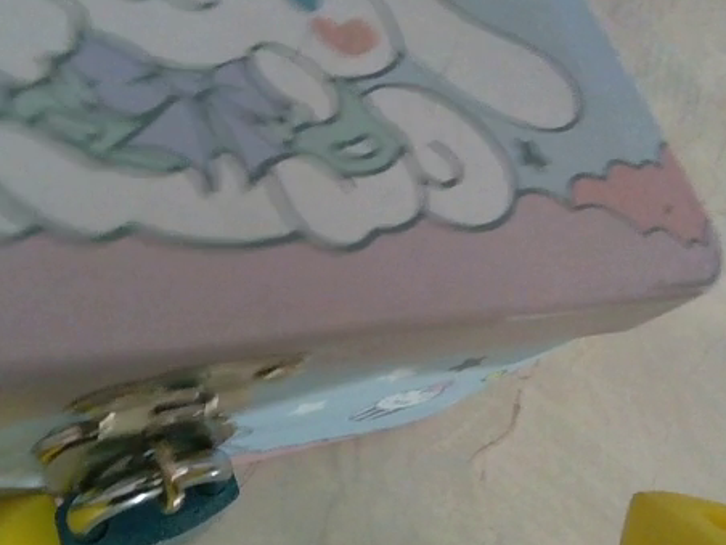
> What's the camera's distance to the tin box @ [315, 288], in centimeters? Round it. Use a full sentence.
Seen from the camera, the tin box @ [315, 288] lies at a depth of 6 centimeters.
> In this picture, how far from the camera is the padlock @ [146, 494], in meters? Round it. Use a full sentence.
In this image, the depth of the padlock @ [146, 494] is roughly 0.08 meters.
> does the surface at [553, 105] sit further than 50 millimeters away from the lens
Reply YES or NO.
YES
